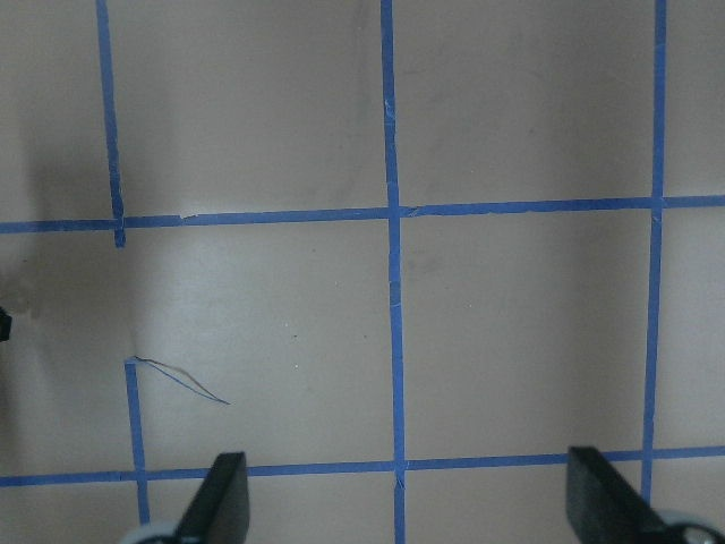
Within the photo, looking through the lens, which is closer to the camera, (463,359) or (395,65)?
(395,65)

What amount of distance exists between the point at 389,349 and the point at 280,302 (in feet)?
0.358

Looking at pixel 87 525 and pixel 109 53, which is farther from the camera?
pixel 87 525

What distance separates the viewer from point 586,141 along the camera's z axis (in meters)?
0.465

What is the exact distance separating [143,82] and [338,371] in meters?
0.307

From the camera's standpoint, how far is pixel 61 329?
479mm

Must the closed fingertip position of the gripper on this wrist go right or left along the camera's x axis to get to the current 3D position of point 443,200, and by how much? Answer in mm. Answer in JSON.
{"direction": "right", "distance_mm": 58}

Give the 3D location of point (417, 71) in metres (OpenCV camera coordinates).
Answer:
(0.045, -0.173, 0.456)

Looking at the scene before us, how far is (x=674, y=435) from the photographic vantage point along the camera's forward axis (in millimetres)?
501

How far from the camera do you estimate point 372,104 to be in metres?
0.459

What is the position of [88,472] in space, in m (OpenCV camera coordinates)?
(-0.261, 0.189, 0.497)

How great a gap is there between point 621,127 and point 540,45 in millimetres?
101

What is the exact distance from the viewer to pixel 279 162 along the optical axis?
46.4cm

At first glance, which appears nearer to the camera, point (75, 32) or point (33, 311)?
point (75, 32)

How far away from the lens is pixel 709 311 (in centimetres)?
48.6

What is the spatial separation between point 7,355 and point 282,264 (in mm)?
267

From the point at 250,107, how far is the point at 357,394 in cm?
27.6

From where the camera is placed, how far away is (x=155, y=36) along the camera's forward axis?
449 mm

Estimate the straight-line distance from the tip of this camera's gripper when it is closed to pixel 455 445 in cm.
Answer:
36.3

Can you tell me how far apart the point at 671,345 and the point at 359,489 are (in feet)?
1.057

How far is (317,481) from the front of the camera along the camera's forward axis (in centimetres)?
50.2

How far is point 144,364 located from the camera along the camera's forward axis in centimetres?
48.5

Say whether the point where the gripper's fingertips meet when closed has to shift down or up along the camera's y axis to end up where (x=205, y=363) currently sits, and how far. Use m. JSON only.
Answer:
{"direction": "down", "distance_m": 0.026}

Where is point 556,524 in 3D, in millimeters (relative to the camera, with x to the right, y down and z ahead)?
(186, 245, 511)

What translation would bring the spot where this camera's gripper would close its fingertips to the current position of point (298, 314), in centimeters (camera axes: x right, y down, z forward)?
(-7.2, -1.9, 32.1)
